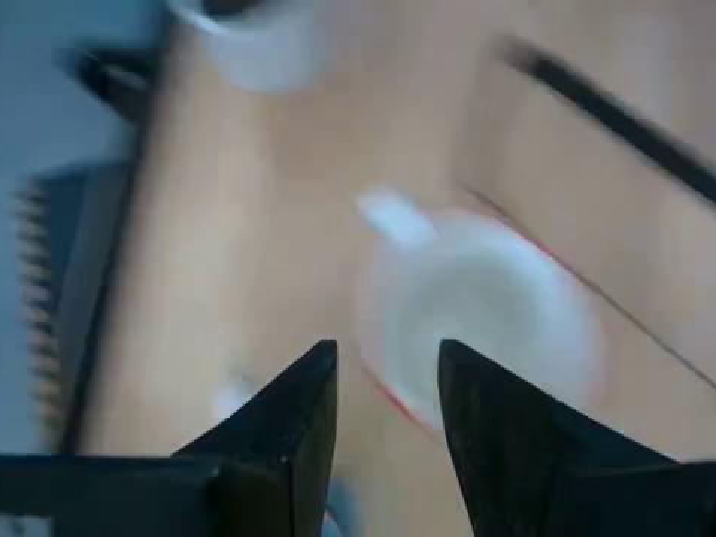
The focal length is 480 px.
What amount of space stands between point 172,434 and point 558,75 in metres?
0.401

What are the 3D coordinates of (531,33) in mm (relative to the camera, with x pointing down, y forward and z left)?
(-187, 389, -138)

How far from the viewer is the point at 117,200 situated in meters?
0.387

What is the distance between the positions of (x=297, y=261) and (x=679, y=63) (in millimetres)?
326

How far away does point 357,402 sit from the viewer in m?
0.305

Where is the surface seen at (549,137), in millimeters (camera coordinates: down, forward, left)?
(-98, 368, -144)

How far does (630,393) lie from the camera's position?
28.7 cm

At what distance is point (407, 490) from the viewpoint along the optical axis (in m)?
0.288

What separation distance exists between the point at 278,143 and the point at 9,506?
1.238ft

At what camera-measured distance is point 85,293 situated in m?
0.371

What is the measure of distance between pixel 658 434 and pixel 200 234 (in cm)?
33.6

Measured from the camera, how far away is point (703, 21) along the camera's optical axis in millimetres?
378

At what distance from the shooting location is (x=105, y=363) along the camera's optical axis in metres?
0.362

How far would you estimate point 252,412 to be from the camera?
6.9cm
